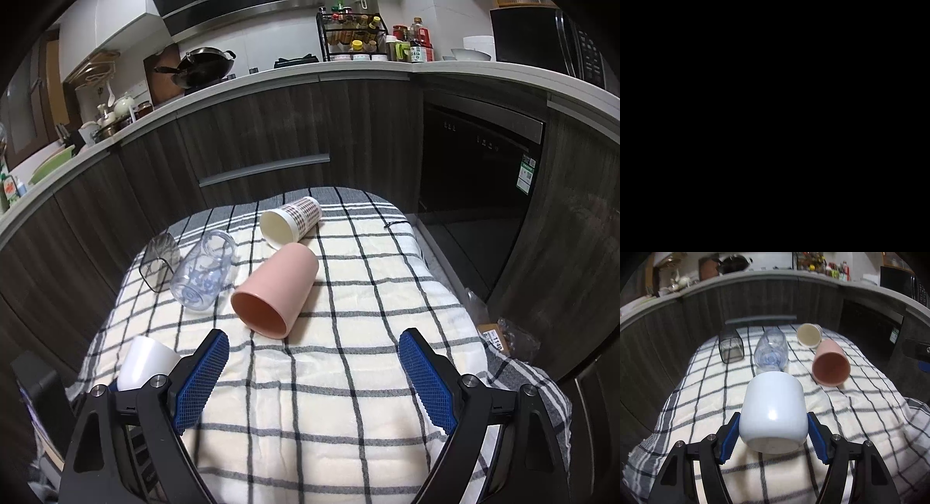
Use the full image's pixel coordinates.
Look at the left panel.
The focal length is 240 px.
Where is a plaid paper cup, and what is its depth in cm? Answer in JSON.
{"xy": [291, 225], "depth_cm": 35.0}
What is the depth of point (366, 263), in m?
0.343
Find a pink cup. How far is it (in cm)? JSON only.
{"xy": [277, 292], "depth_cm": 23.7}
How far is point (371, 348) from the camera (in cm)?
24.4
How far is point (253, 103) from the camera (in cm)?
74.2
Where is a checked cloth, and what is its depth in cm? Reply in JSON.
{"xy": [349, 387], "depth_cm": 21.4}
